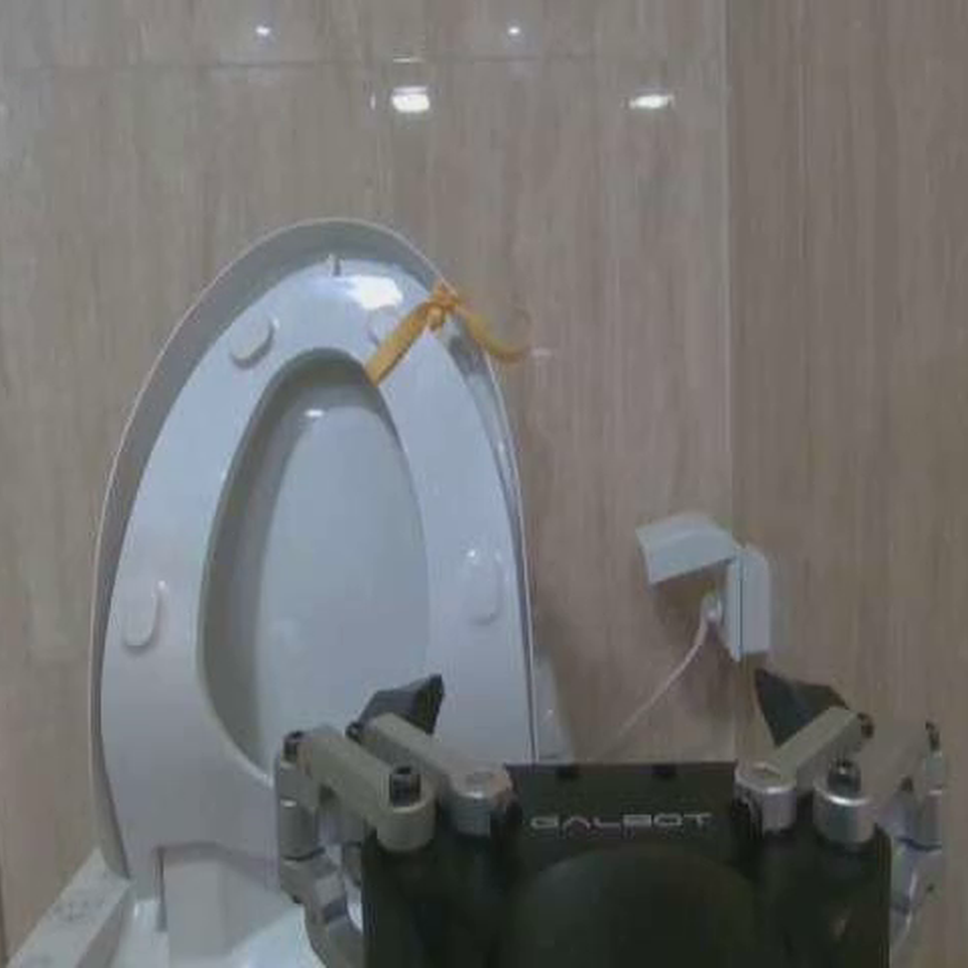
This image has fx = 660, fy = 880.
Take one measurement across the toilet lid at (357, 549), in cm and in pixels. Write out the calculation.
Physical size ≈ 36.1 cm
Edge pixels: (97, 566), (522, 539)
Apparent size = √((522 − 97)² + (566 − 539)²) = 426 px
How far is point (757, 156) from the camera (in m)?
0.81
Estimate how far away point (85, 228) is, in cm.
85.4
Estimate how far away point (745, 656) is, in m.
0.90
